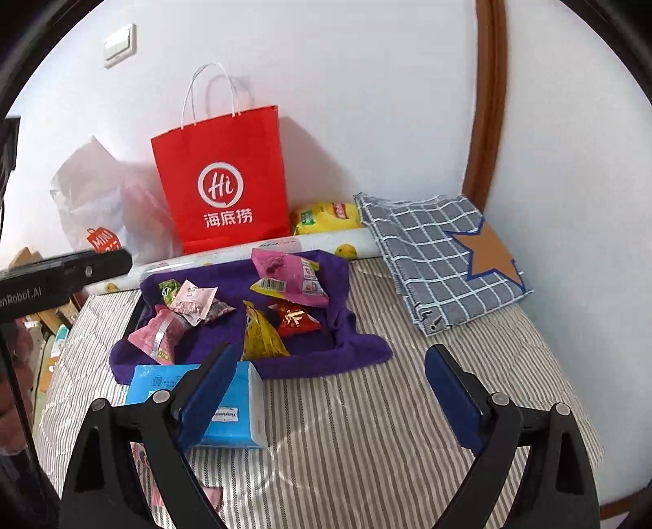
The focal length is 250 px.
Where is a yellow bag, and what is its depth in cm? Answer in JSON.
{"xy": [326, 214], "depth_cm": 50.2}
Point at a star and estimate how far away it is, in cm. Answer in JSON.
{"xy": [490, 252], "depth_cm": 40.6}
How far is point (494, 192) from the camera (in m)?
0.50
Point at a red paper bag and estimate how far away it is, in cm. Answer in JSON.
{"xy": [219, 183], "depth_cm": 37.6}
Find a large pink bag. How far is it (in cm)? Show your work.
Position in the image: (291, 277)
Edge pixels: (285, 299), (295, 255)
Apparent size = sqrt((295 - 285)^2 + (299 - 255)^2) = 45 px
Actual size ≈ 6.2 cm
Distance = focal length * actual size / apparent size = 250 * 6.2 / 45 = 34.4 cm
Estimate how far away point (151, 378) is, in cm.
20.4
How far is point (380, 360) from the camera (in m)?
0.29
